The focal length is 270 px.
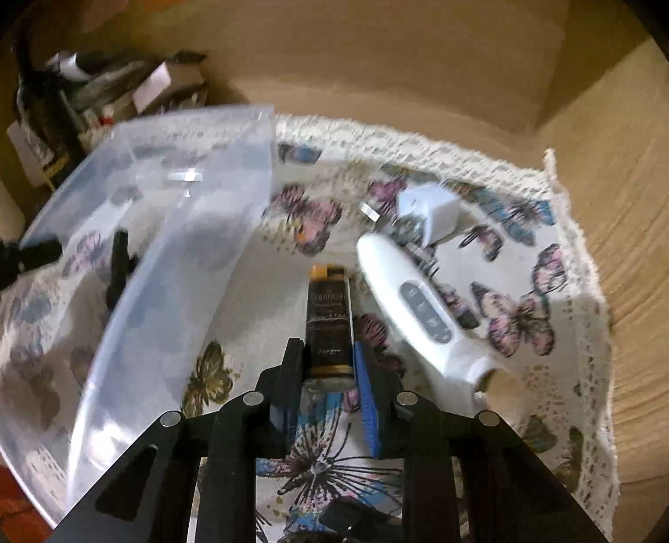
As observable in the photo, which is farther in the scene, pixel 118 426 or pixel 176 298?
pixel 176 298

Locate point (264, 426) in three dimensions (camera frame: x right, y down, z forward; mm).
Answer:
(-20, 45, 68)

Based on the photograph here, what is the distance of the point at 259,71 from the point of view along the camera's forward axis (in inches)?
10.47

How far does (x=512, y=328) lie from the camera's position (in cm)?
15.1

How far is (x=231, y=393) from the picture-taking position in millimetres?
126

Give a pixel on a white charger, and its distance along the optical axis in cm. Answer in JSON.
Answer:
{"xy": [428, 211], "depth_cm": 16.6}

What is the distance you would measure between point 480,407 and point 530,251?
6.19 inches

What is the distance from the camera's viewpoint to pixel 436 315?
138 mm

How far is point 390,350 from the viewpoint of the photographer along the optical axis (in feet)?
0.47

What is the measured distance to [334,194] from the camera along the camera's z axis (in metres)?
0.21

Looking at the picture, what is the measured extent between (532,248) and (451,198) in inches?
3.87

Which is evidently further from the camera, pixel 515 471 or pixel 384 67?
pixel 384 67

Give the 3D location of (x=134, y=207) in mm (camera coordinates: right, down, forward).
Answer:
(-193, -65, 206)

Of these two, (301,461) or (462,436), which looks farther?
(301,461)

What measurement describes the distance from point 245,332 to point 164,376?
2.16 inches

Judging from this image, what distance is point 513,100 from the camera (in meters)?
0.21

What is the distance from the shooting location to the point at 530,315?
6.15 inches

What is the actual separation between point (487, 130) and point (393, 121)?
0.387 ft
